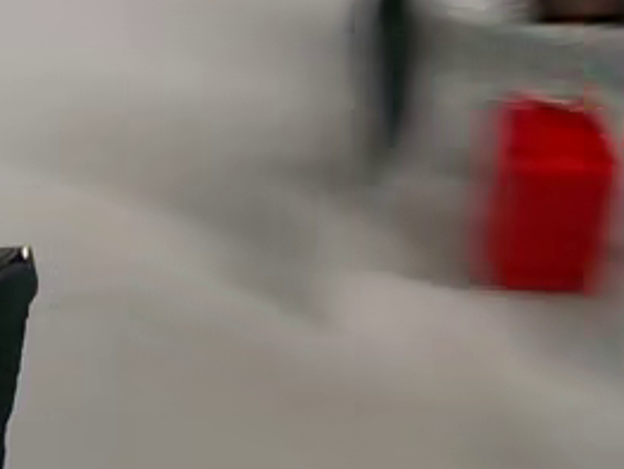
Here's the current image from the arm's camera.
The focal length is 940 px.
Of point (13, 363) and point (465, 282), the one with the larger depth is point (465, 282).
The depth of point (227, 301) is 231 millimeters.
By my estimate, point (460, 339) is 226 millimeters from the camera.
